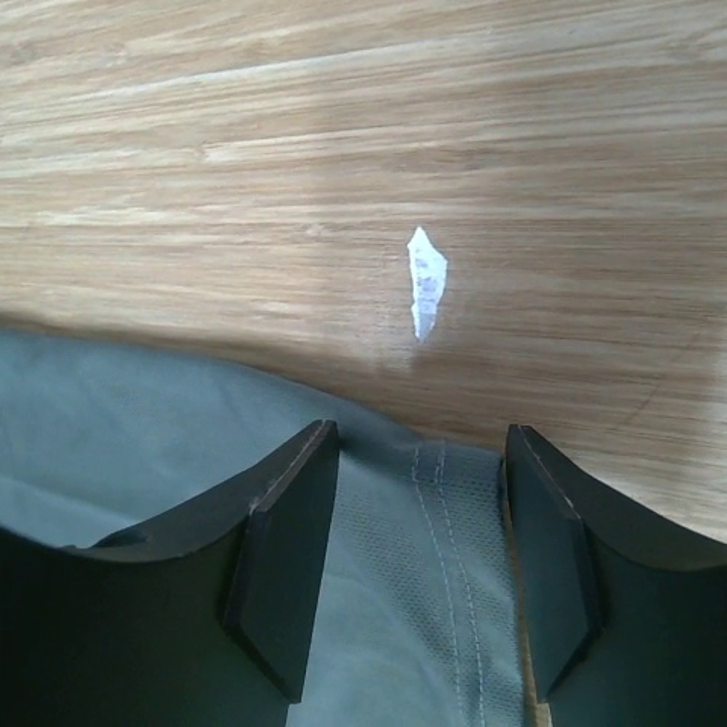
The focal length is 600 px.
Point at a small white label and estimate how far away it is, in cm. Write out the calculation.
Location: (429, 265)
Edge pixels: (426, 233), (431, 330)
Apparent span = √((431 − 426)² + (330 − 233)²) = 97 px
Actual span ≈ 2.5 cm
Depth = focal length × actual span / apparent span = 600 × 2.5 / 97 = 15.5 cm
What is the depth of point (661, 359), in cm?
13.1
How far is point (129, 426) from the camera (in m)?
0.217
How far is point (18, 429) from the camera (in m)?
0.253
